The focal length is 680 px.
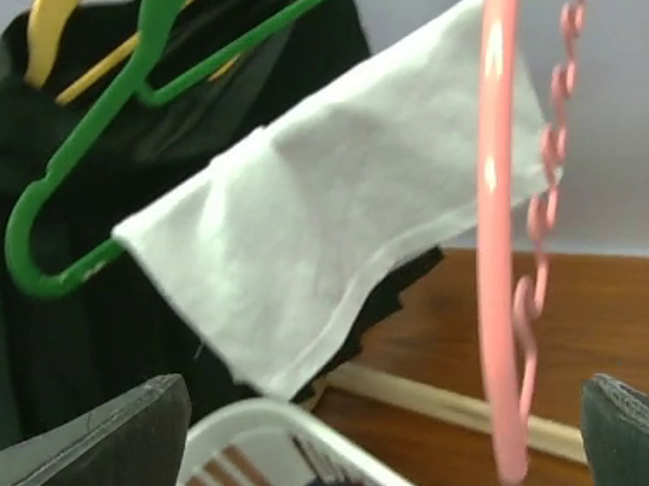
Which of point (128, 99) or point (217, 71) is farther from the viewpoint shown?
point (217, 71)

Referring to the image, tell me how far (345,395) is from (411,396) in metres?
0.10

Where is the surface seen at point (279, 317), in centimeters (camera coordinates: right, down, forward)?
(-3.2, 5.5, 49.9)

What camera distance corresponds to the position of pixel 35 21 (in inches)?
19.12

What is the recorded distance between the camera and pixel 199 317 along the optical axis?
477 mm

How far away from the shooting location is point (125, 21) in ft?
1.73

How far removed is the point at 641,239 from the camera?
29.49 inches

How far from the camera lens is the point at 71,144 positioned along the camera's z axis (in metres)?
0.43

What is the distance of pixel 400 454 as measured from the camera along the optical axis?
696mm

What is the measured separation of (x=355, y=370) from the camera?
0.76 m

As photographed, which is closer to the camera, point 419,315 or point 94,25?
point 94,25

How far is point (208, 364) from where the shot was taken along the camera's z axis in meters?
0.62

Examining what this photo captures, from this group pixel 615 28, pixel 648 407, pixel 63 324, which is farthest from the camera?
pixel 615 28

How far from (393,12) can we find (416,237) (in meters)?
0.28

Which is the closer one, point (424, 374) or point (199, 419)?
point (199, 419)

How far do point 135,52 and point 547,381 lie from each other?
50.4 centimetres

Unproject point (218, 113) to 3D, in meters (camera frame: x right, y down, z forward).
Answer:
(-0.077, -0.095, 0.525)

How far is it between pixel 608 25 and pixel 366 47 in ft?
0.72

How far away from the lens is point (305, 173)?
1.596 ft

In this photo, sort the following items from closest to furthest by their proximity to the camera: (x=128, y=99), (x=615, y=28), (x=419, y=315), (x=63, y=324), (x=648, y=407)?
(x=648, y=407) < (x=128, y=99) < (x=63, y=324) < (x=615, y=28) < (x=419, y=315)

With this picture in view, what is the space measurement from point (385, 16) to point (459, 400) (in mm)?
401

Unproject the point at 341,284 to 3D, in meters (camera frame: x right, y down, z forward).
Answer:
(0.014, 0.033, 0.528)

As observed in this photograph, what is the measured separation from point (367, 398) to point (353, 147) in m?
0.37
